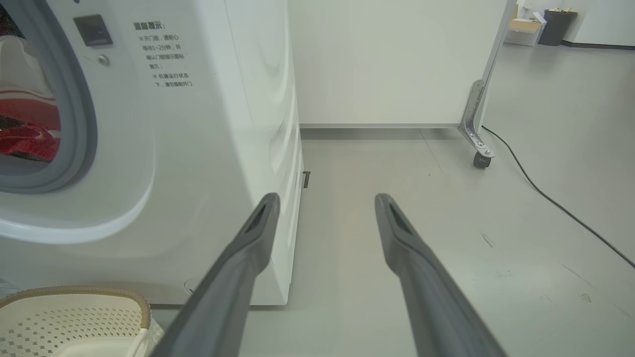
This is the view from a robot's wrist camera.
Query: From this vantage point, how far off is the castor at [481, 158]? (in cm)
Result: Roughly 70.3 cm.
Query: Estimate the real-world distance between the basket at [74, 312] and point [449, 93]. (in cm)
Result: It's about 100.6 cm.
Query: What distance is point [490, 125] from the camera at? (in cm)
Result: It's about 93.1 cm away.
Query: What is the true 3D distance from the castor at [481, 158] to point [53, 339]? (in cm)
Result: Somewhere around 103.6 cm.
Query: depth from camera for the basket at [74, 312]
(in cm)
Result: About 35.9 cm from the camera.
